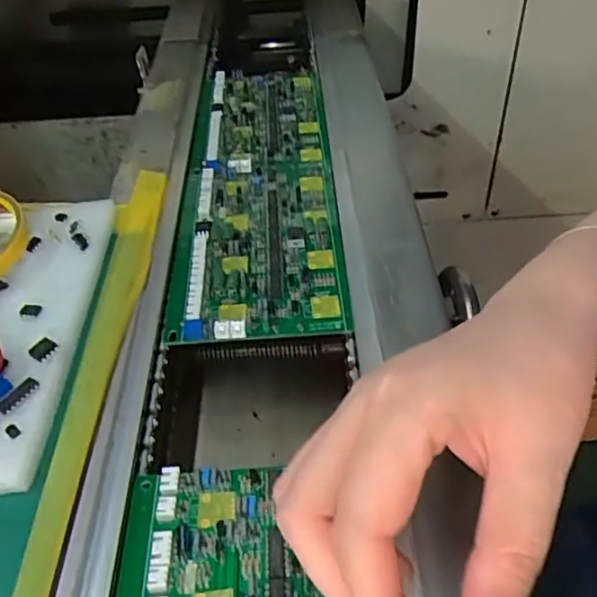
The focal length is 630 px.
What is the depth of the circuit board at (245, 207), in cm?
42.6
